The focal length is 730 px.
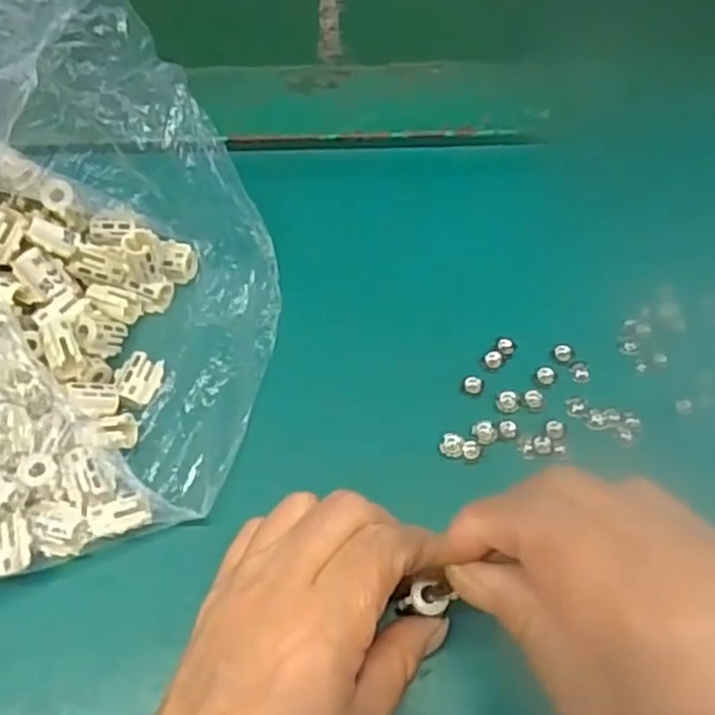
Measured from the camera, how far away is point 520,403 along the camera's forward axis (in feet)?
1.035

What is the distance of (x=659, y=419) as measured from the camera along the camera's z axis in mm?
314

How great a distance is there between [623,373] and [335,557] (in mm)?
166

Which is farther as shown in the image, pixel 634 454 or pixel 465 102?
pixel 465 102

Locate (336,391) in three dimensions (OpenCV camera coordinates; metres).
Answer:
(-0.009, 0.015, 0.319)

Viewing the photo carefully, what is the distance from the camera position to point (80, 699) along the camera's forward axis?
0.260 m

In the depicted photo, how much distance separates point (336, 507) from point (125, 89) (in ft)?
0.622

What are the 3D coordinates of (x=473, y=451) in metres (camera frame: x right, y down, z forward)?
(0.048, 0.039, 0.305)

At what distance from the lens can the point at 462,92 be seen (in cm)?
39.8

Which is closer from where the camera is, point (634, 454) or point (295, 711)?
point (295, 711)

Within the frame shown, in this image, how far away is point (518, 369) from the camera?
32.3 centimetres

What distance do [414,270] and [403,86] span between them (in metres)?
0.115

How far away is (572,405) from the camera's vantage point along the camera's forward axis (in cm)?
31.6

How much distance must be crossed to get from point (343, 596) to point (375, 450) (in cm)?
9.7

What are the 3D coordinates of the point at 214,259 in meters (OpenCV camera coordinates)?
(-0.067, -0.046, 0.345)

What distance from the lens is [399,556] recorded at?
229mm

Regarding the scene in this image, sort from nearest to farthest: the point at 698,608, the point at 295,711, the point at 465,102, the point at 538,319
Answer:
the point at 698,608 < the point at 295,711 < the point at 538,319 < the point at 465,102

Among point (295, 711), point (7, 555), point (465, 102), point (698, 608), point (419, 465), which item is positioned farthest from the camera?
point (465, 102)

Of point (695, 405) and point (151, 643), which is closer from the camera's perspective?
point (151, 643)

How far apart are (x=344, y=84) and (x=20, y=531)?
0.276m

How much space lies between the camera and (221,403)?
1.038ft

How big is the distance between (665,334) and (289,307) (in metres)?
0.170

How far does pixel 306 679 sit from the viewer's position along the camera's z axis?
20.5 centimetres
